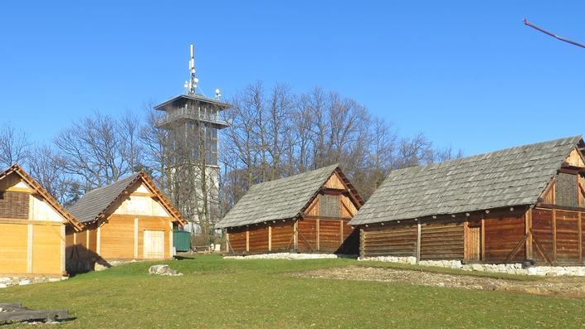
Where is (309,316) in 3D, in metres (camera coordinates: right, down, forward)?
(0.46, 4.23, 19.91)

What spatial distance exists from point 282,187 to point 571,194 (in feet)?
69.4

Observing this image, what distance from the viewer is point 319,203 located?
46615 mm

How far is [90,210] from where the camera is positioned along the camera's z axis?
44.3 m

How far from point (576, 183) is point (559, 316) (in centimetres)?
1840

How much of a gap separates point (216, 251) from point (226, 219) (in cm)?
768

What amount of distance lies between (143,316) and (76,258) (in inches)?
1007

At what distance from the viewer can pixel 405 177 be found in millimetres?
44978

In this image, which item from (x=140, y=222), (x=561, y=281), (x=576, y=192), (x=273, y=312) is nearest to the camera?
(x=273, y=312)

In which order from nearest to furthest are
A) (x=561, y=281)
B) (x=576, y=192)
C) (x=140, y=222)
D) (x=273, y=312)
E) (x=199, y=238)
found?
(x=273, y=312), (x=561, y=281), (x=576, y=192), (x=140, y=222), (x=199, y=238)

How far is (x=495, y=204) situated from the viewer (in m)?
34.8

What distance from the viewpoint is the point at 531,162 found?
119 ft

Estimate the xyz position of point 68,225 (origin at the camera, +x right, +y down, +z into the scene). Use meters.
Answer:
(-11.38, 3.12, 36.42)

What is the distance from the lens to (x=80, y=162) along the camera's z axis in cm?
6993

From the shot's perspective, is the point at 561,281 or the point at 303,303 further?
the point at 561,281

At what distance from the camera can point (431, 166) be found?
4409cm

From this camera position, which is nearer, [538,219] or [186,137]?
[538,219]

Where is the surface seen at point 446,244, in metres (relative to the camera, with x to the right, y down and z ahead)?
(8.02, 4.20, 37.65)

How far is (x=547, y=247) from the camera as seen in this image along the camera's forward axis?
34.7 m

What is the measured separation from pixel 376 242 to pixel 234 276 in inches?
523

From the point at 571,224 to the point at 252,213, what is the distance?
2239 centimetres

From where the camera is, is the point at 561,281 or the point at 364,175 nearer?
the point at 561,281

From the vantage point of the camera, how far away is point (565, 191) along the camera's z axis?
1426 inches
